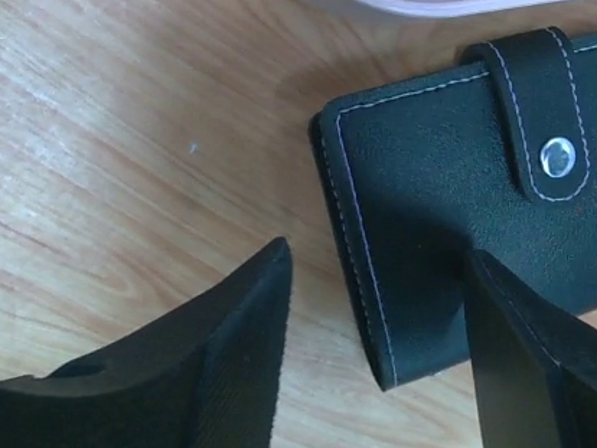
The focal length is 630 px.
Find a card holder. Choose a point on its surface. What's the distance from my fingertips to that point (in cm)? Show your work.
Where the fingertips would meet: at (377, 264), depth: about 14.9 cm
Card holder: at (537, 154), depth: about 14.5 cm
Ahead = object depth - fingertip depth = 14.5 - 14.9 = -0.4 cm
Right of the fingertips: about 3.7 cm
Down from the fingertips: about -2.6 cm
Distance = sqrt(ahead^2 + right^2 + down^2) = sqrt((-0.4)^2 + 3.7^2 + (-2.6)^2) = 4.5 cm
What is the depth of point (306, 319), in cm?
16.2
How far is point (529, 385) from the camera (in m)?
0.09
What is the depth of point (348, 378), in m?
0.17
